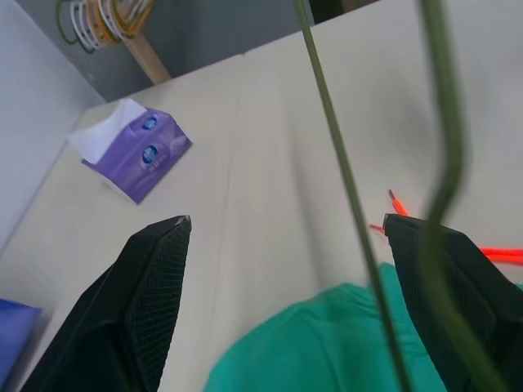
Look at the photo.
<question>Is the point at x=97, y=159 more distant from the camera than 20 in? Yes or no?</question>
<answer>No.</answer>
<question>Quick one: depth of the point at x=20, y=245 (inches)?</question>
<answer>19.7 in.</answer>
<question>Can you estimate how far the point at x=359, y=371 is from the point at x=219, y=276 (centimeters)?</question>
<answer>15.4 cm.</answer>
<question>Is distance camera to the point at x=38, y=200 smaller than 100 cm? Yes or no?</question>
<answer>Yes.</answer>
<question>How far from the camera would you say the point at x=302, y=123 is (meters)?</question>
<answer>0.400 m.</answer>
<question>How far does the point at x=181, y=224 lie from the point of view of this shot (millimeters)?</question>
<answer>96 mm.</answer>
